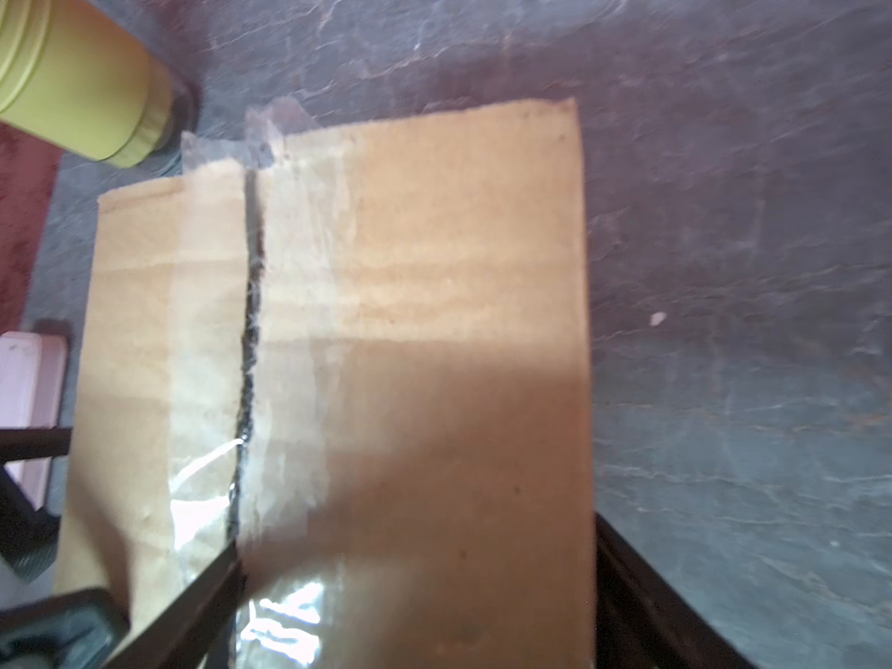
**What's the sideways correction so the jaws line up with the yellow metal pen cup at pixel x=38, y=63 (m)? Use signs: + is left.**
0.265

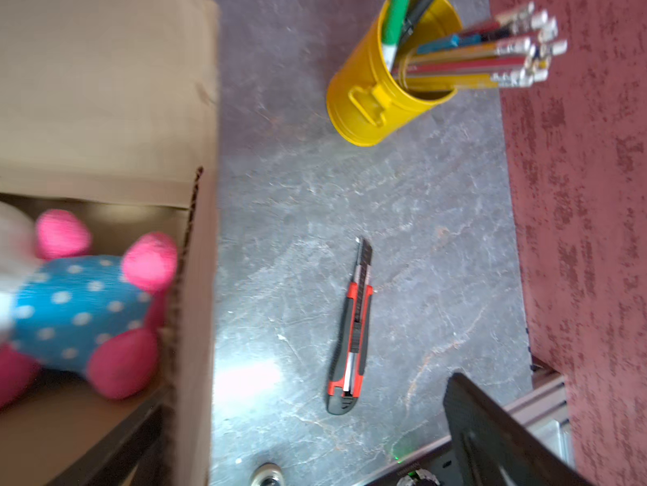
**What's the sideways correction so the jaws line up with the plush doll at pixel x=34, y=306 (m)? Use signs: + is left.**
0.174

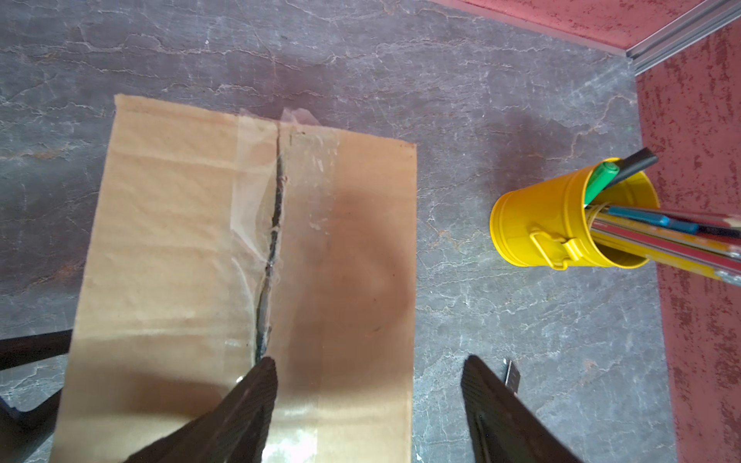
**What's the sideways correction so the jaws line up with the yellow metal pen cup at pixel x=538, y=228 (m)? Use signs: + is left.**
-0.175

